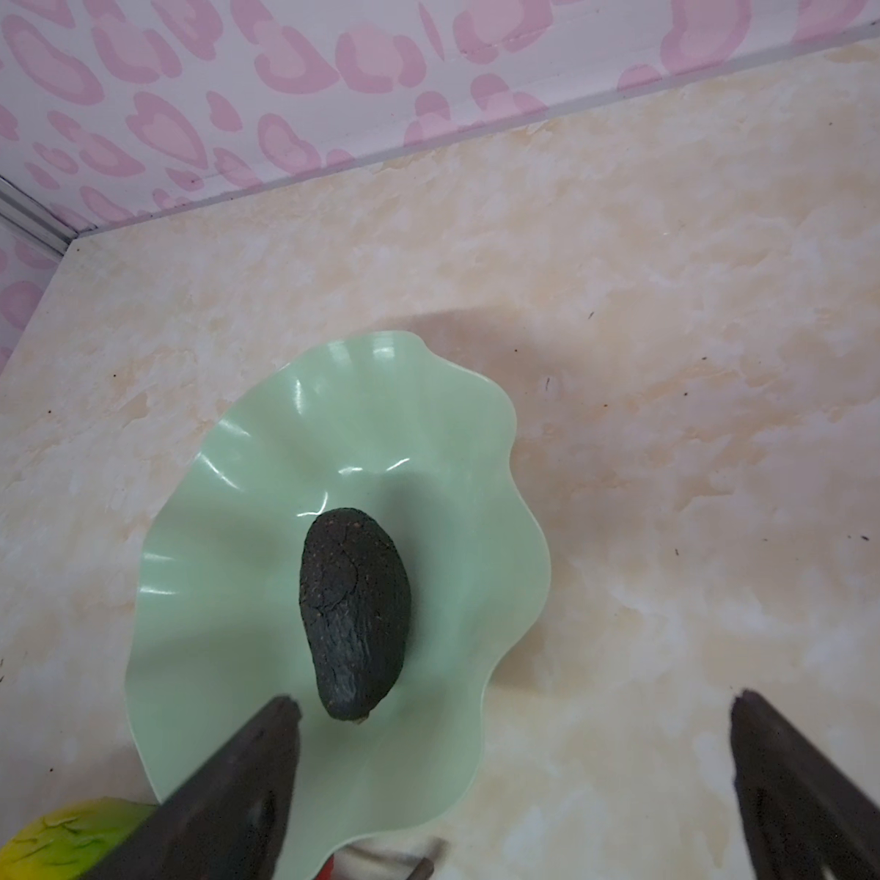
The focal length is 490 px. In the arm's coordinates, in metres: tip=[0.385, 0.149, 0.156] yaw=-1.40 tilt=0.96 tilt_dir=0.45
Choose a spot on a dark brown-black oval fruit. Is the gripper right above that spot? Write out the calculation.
Dark brown-black oval fruit: at (355, 591)
Where the gripper would land: (627, 699)
Gap right in the picture: about -0.110 m
Gap up in the picture: about 0.043 m
Picture right, in the arm's axes = (cos(yaw), sin(yaw)) = (cos(-1.40), sin(-1.40)) = (0.170, -0.985)
Picture up, in the arm's axes = (-sin(yaw), cos(yaw)) = (0.985, 0.170)
Move = gap right * picture right + gap up * picture up = -0.110 * (0.170, -0.985) + 0.043 * (0.985, 0.170) = (0.024, 0.116) m
New position = tip + move = (0.385, 0.149) + (0.024, 0.116) = (0.409, 0.265) m
Length of the move = sqrt(0.024^2 + 0.116^2) = 0.118 m
Lined up (within 0.02 m)? 0.118 >= 0.02, so no
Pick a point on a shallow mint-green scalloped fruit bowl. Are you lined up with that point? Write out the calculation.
Shallow mint-green scalloped fruit bowl: at (375, 429)
Where the gripper would land: (627, 699)
Gap right in the picture: about -0.127 m
Gap up in the picture: about 0.135 m
Picture right, in the arm's axes = (cos(yaw), sin(yaw)) = (cos(-1.40), sin(-1.40)) = (0.170, -0.985)
Picture up, in the arm's axes = (-sin(yaw), cos(yaw)) = (0.985, 0.170)
Move = gap right * picture right + gap up * picture up = -0.127 * (0.170, -0.985) + 0.135 * (0.985, 0.170) = (0.111, 0.148) m
New position = tip + move = (0.385, 0.149) + (0.111, 0.148) = (0.496, 0.297) m
Length of the move = sqrt(0.111^2 + 0.148^2) = 0.185 m
Lined up (within 0.02 m)? 0.185 >= 0.02, so no
